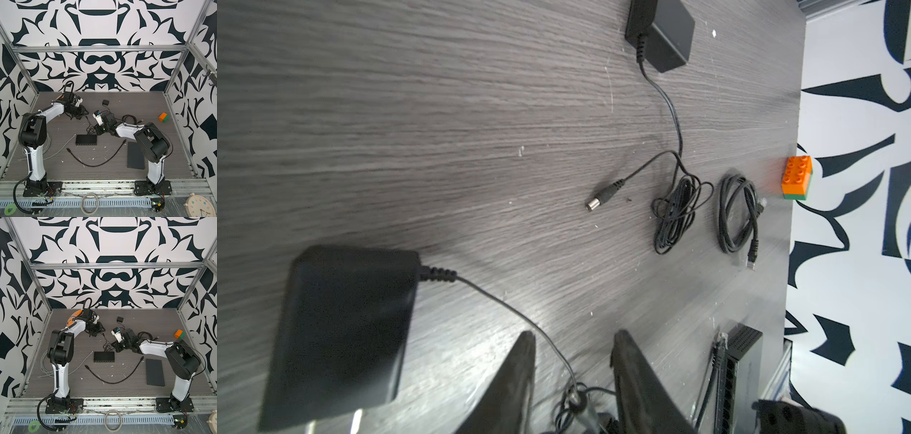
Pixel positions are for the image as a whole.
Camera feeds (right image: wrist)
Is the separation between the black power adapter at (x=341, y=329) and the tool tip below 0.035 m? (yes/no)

No.

